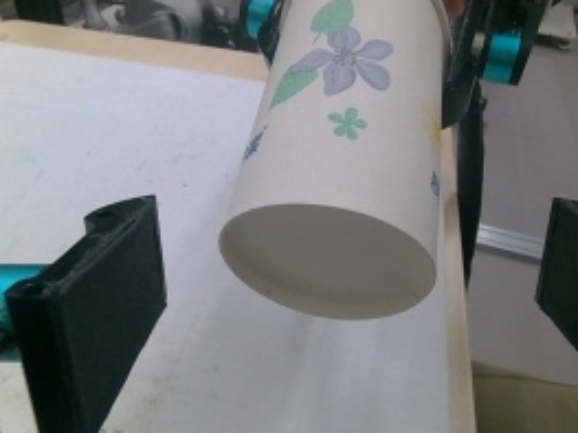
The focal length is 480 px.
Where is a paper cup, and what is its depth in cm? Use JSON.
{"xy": [328, 234], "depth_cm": 10.5}
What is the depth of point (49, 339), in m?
0.07
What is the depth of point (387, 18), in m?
0.13
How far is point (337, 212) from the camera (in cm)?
9.8
